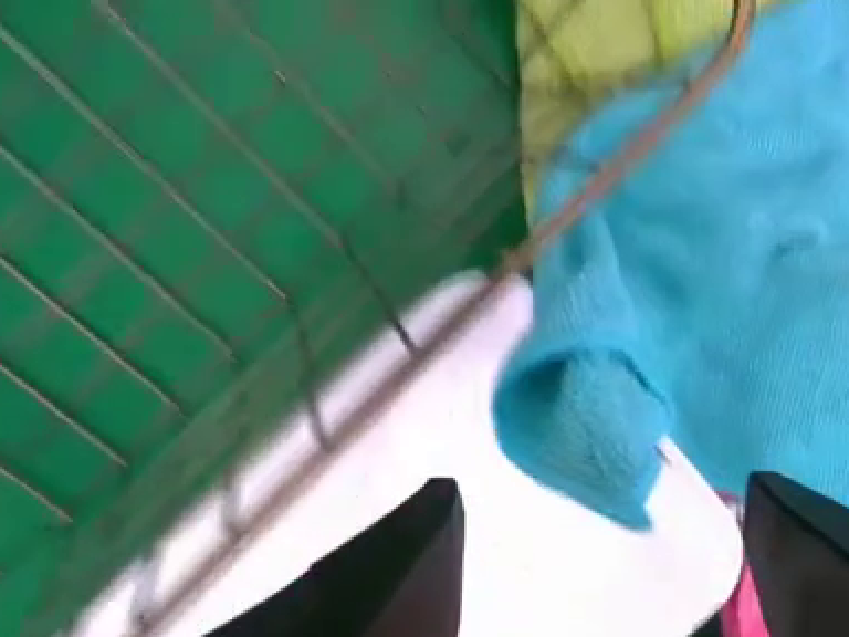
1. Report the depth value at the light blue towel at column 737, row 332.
26.4 cm
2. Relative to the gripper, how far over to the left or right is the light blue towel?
6.6 cm to the right
